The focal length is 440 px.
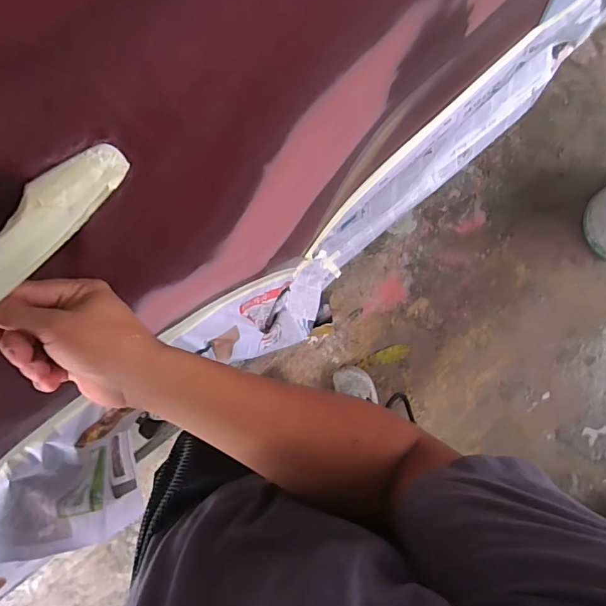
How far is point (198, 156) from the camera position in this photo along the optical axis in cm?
36.5

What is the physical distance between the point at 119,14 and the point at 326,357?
4.088ft

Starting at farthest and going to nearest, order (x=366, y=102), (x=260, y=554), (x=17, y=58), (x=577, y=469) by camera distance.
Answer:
(x=577, y=469)
(x=366, y=102)
(x=260, y=554)
(x=17, y=58)

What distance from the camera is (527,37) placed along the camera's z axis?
83.5 centimetres

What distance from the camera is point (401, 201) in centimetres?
108.3

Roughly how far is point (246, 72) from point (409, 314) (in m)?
1.186

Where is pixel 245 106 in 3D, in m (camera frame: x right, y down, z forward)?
(-0.045, -0.160, 0.367)

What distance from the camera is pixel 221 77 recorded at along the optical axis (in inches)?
13.19

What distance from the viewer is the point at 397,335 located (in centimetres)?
144.1

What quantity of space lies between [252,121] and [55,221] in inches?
6.90

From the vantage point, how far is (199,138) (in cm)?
35.5

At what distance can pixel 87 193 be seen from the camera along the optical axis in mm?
311

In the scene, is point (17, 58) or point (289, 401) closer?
point (17, 58)

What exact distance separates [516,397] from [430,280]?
479 mm

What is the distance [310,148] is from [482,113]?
743 mm

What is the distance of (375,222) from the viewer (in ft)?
3.507

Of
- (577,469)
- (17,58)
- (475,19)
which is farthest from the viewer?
(577,469)

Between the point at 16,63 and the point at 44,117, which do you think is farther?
the point at 44,117

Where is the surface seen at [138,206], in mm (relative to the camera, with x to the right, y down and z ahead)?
(-128, -77, 361)

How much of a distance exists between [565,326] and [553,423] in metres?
0.327

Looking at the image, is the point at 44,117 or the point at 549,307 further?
the point at 549,307

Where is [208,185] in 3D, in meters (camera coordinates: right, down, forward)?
(-0.080, -0.102, 0.393)

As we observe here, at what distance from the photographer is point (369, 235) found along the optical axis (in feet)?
3.588
